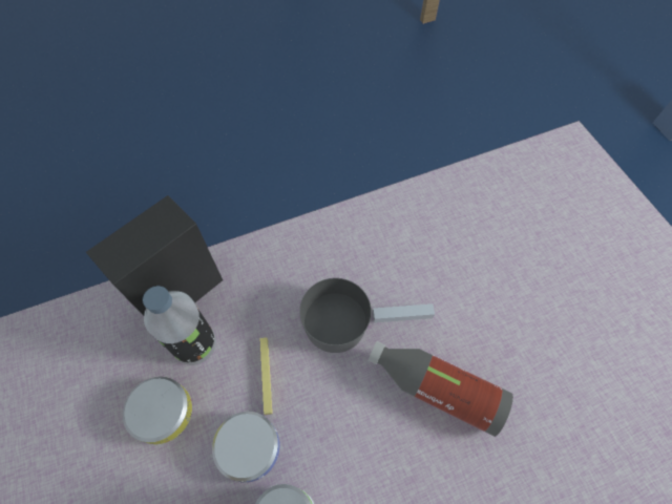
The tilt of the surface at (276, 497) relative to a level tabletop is 0 deg.
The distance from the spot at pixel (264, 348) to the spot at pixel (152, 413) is 6.7 inches.
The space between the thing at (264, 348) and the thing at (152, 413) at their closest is 3.9 inches.
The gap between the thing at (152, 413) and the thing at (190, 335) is 1.1 inches.
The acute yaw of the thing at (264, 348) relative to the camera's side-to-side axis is 83 deg.
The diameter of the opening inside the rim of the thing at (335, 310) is 4.0 inches.
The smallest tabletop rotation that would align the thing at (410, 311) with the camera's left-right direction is 5 deg.
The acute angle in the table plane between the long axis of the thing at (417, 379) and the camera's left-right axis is 27 deg.
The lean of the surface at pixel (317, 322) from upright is 90 deg.
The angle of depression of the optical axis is 62 deg.
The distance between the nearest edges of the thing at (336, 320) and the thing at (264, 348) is 2.2 inches.
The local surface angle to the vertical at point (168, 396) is 90 deg.
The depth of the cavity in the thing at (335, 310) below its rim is 1.8 inches.
